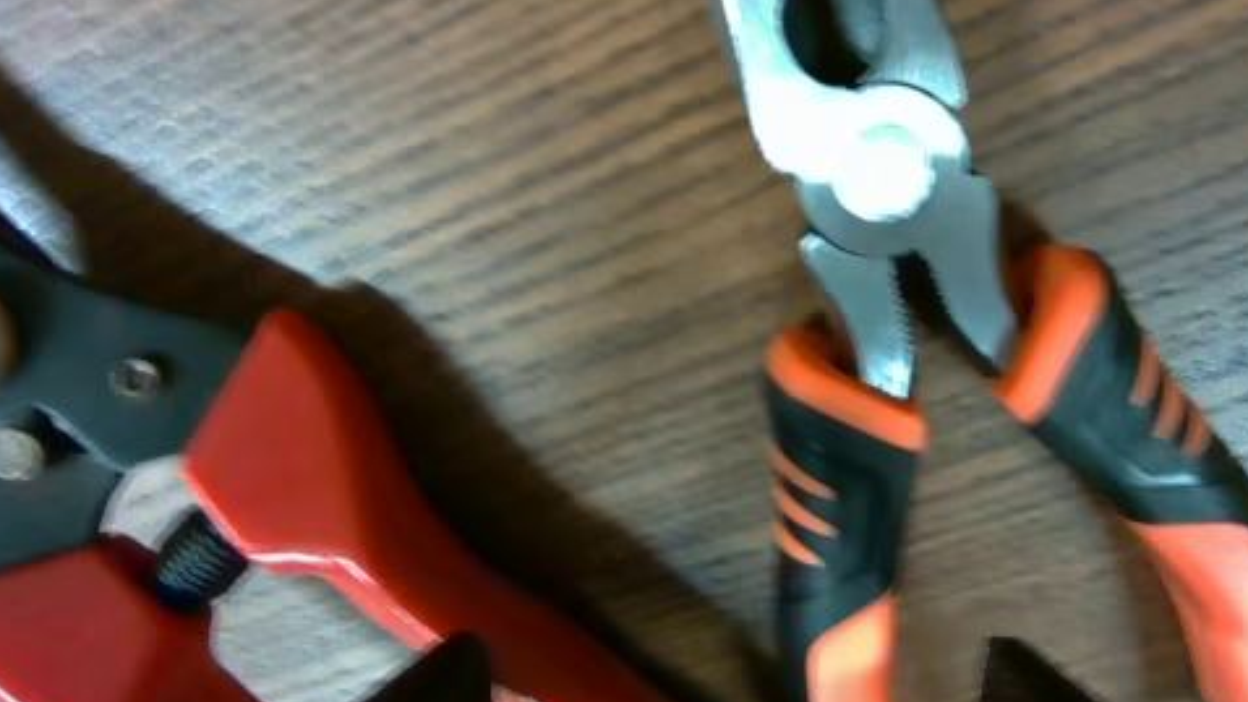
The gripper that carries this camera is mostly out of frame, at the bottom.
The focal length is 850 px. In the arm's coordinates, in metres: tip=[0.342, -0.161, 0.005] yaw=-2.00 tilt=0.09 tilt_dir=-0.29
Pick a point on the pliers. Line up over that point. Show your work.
Pliers: pixel (836, 523)
Spot straight below the gripper: (735, 578)
Offset right in the image ≈ 0.011 m
Offset up in the image ≈ 0.018 m
Image right, in the arm's axes = (cos(yaw), sin(yaw)) = (cos(-2.00), sin(-2.00)) = (-0.416, -0.909)
Image up, in the arm's axes = (-sin(yaw), cos(yaw)) = (0.909, -0.416)
Move = offset right * image right + offset up * image up = 0.011 * (-0.416, -0.909) + 0.018 * (0.909, -0.416) = (0.012, -0.017) m
Target = tip + move = (0.342, -0.161) + (0.012, -0.017) = (0.354, -0.178) m
Distance to move = sqrt(0.012^2 + (-0.017)^2) = 0.021 m
Lined up already (within 0.02 m)? 0.021 >= 0.02, so no
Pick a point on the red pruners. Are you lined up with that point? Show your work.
Red pruners: pixel (246, 471)
Spot straight below the gripper: (735, 578)
Offset right in the image ≈ -0.056 m
Offset up in the image ≈ 0.021 m
Image right, in the arm's axes = (cos(yaw), sin(yaw)) = (cos(-2.00), sin(-2.00)) = (-0.416, -0.909)
Image up, in the arm's axes = (-sin(yaw), cos(yaw)) = (0.909, -0.416)
Move = offset right * image right + offset up * image up = -0.056 * (-0.416, -0.909) + 0.021 * (0.909, -0.416) = (0.042, 0.042) m
Target = tip + move = (0.342, -0.161) + (0.042, 0.042) = (0.384, -0.119) m
Distance to move = sqrt(0.042^2 + 0.042^2) = 0.059 m
Lined up (within 0.02 m)? 0.059 >= 0.02, so no
